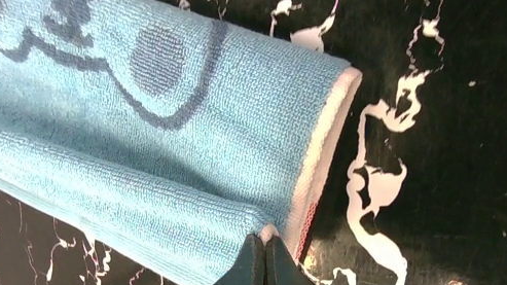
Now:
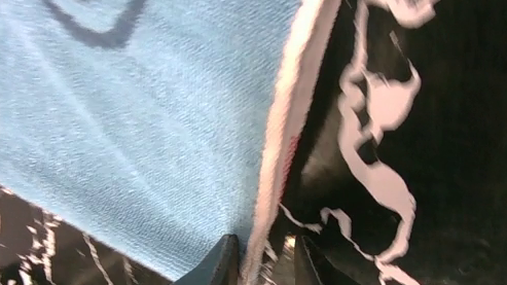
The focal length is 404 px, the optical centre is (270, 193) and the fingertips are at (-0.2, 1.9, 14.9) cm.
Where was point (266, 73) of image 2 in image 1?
[296, 152]
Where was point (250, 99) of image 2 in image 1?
[282, 171]
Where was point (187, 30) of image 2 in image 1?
[237, 118]
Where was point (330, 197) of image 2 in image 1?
[340, 259]
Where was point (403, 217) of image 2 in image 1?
[398, 276]
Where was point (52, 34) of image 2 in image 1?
[125, 115]
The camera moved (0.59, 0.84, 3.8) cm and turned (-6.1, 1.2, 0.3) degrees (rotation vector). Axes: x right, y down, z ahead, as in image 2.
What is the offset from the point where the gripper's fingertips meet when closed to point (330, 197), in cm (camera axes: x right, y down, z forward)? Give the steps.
In image 1: (340, 259)
Lens distortion: small
Without the rotation = (340, 259) rotated by (6.1, -1.2, -0.3) degrees = (331, 215)
Parallax in y = 215 - 197 = 18 px
Pixels from centre = 215 - 193 = 22 px
Depth = (focal length × move down - pixels from centre × move ahead) / parallax = (404 × 0.84 - 22 × 3.8) / 18 = (339.36 - 83.6) / 18 = 255.76 / 18 = 14.2 cm
Right of the camera = (x - centre x) × depth / focal length = (330 - 270) × 14.2 / 404 = 2.1 cm
Down from the camera = (y - centre y) × depth / focal length = (197 - 193) × 14.2 / 404 = 0.1 cm
From the fingertips = (right, down, depth) - fingertips = (2.1, 0.1, 14.2) - (-0.2, 1.9, 14.9) = (2.3, -1.8, -0.7) cm
Between the fingers? maybe
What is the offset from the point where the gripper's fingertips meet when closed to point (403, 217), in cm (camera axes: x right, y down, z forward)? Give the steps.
In image 1: (398, 276)
Lens distortion: small
Without the rotation = (398, 276) rotated by (6.1, -1.2, -0.3) degrees = (387, 231)
Parallax in x = 387 - 403 = -16 px
Pixels from centre = 387 - 270 = 117 px
Depth = (focal length × move right - pixels from centre × move ahead) / parallax = (404 × 0.59 - 117 × 3.8) / (-16) = (238.36 - 444.6) / (-16) = -206.24 / (-16) = 12.9 cm
Right of the camera = (x - centre x) × depth / focal length = (403 - 270) × 12.9 / 404 = 4.2 cm
Down from the camera = (y - centre y) × depth / focal length = (217 - 193) × 12.9 / 404 = 0.8 cm
From the fingertips = (right, down, depth) - fingertips = (4.2, 0.8, 12.9) - (-0.2, 1.9, 14.9) = (4.4, -1.1, -2.0) cm
Between the fingers? no
